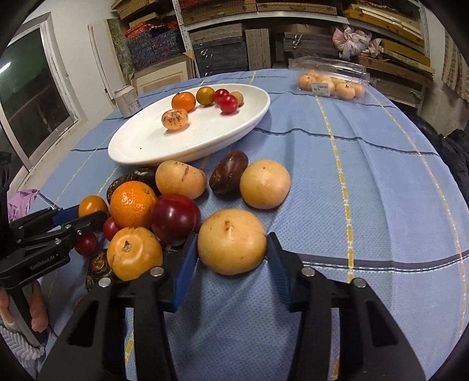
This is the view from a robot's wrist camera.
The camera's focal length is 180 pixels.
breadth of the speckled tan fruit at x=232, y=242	4.4 cm.
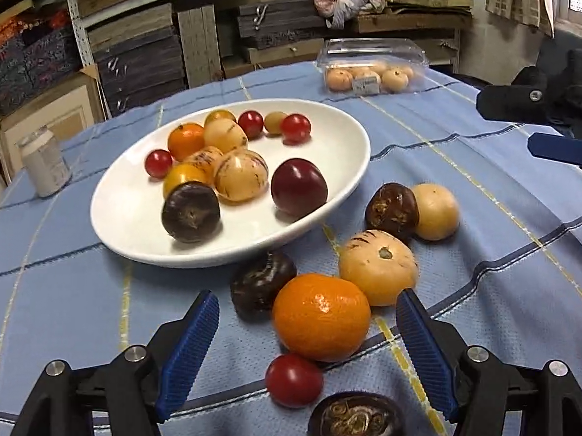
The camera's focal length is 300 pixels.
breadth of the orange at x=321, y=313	4.5 cm.
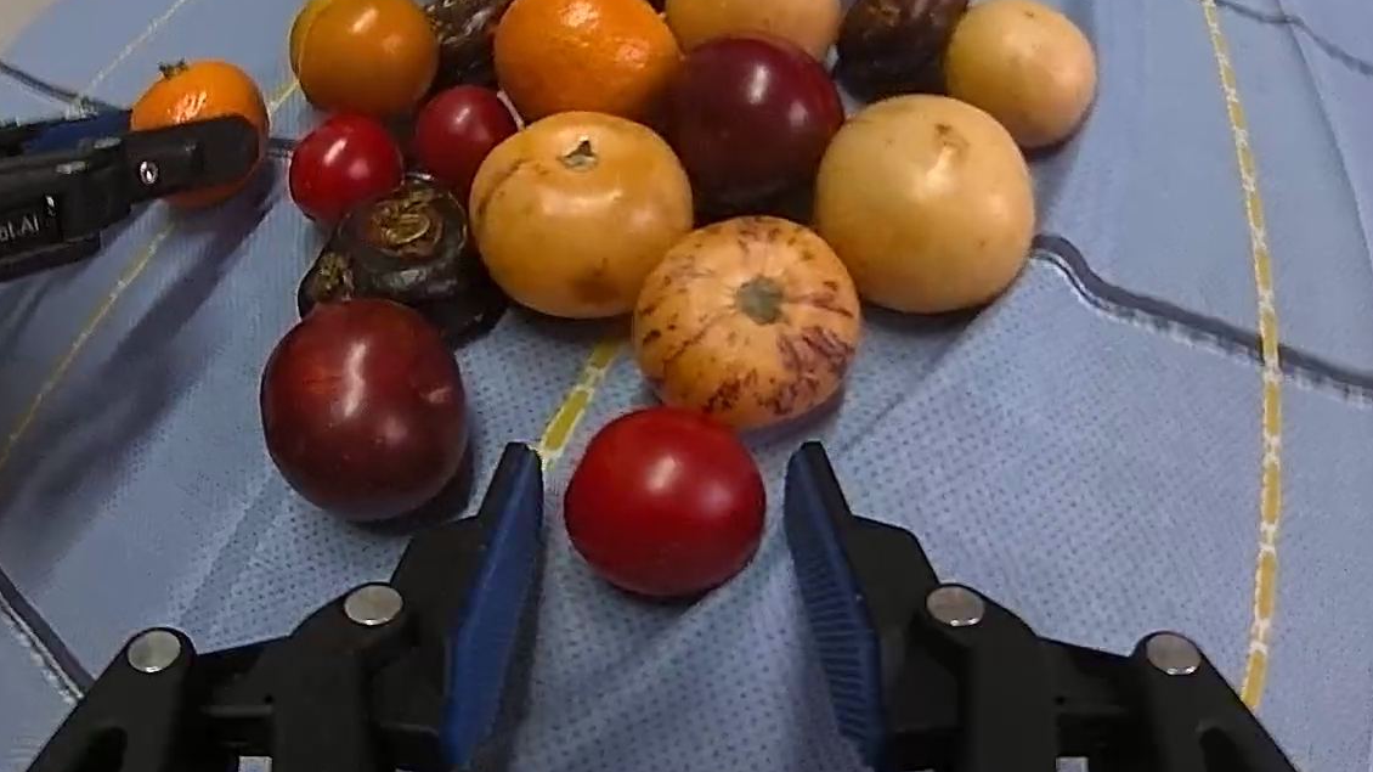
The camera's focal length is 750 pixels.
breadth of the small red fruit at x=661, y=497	3.1 cm.
